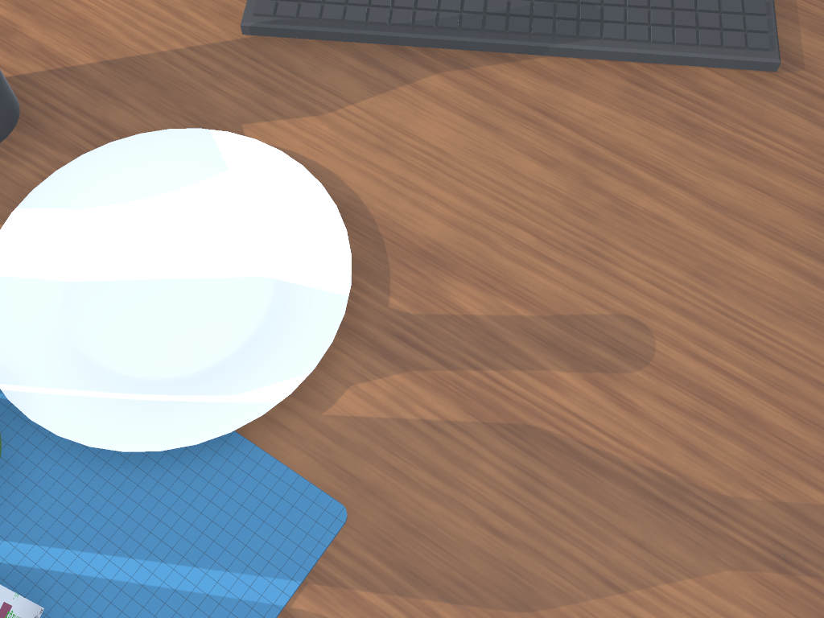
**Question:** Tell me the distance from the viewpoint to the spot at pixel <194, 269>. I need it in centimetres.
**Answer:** ~65.3 cm

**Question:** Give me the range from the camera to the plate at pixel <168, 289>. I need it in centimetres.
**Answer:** ~64.5 cm

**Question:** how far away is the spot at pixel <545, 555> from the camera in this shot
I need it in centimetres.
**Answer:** ~55.9 cm

